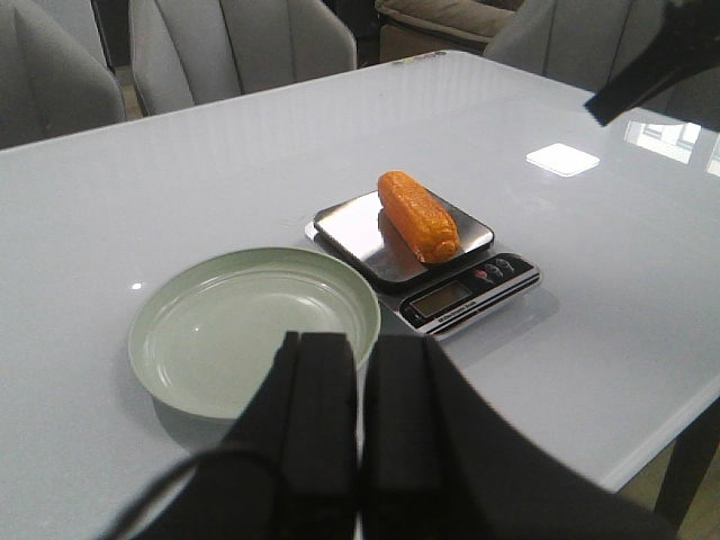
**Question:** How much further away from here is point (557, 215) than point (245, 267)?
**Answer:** 0.106 metres

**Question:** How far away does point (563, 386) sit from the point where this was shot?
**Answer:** 0.427 metres

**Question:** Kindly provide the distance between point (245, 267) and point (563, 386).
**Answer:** 0.295 metres

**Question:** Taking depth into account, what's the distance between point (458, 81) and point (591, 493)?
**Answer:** 1.002 metres

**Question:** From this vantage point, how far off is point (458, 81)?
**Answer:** 1.001 metres

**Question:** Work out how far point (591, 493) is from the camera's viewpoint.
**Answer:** 0.065 metres

